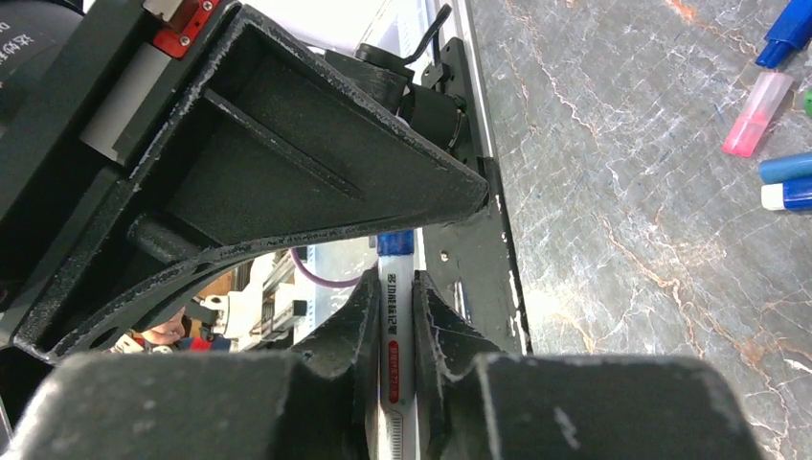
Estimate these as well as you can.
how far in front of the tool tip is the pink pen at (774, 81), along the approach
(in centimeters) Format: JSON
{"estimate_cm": 9.6}

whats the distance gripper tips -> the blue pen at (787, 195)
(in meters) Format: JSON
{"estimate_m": 0.179}

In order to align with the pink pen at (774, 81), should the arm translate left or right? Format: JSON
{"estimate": "right"}

